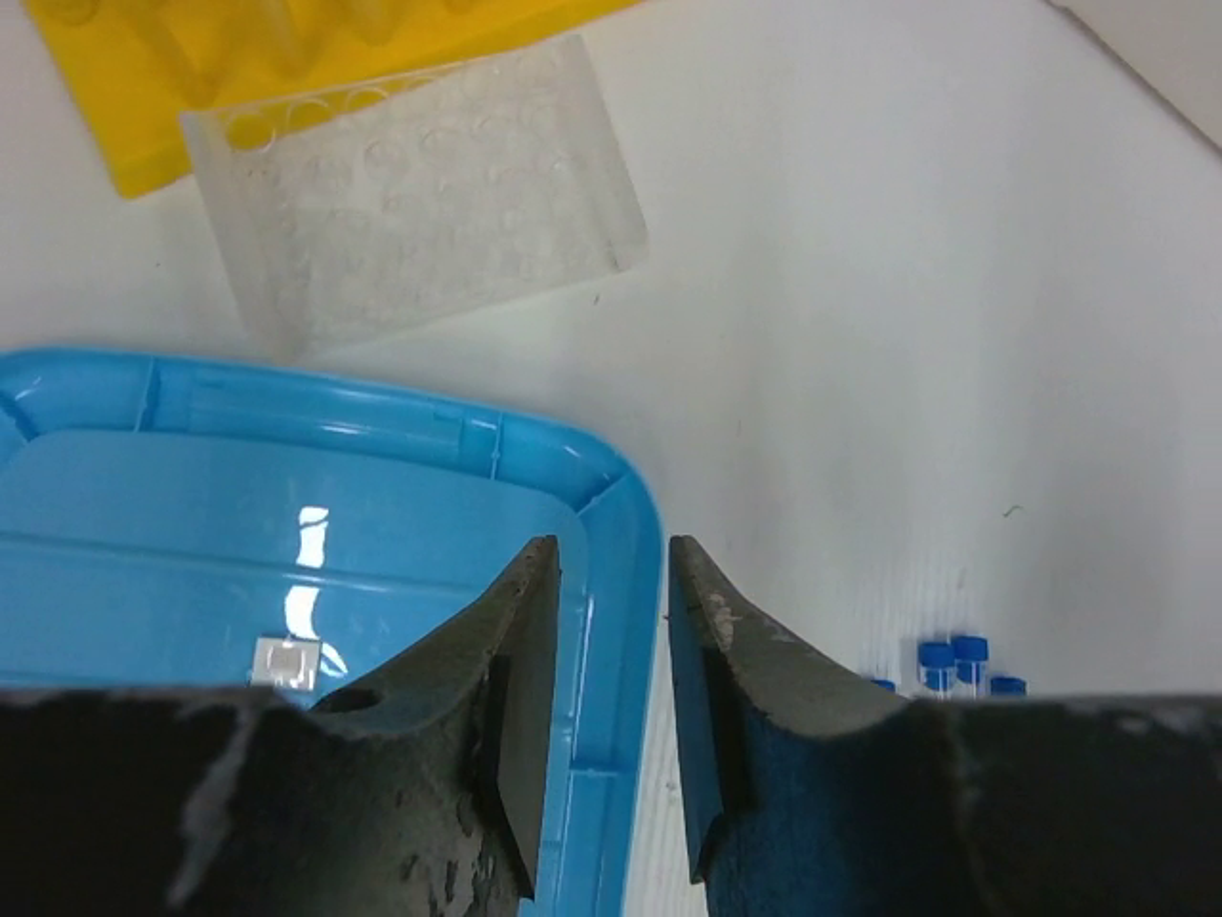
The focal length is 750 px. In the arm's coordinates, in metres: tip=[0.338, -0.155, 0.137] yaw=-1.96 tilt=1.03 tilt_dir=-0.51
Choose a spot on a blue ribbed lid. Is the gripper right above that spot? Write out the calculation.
Blue ribbed lid: pixel (969, 648)
Going straight down, the gripper lands at: (548, 557)
Gap right in the image: about 0.162 m
Gap up in the image: about -0.037 m
Image right, in the arm's axes = (cos(yaw), sin(yaw)) = (cos(-1.96), sin(-1.96)) = (-0.379, -0.925)
Image up, in the arm's axes = (-sin(yaw), cos(yaw)) = (0.925, -0.379)
Move = gap right * image right + gap up * image up = 0.162 * (-0.379, -0.925) + (-0.037) * (0.925, -0.379) = (-0.096, -0.136) m
Target = tip + move = (0.338, -0.155) + (-0.096, -0.136) = (0.242, -0.291) m
Length of the move = sqrt((-0.096)^2 + (-0.136)^2) = 0.166 m
Lined up (within 0.02 m)? 0.166 >= 0.02, so no
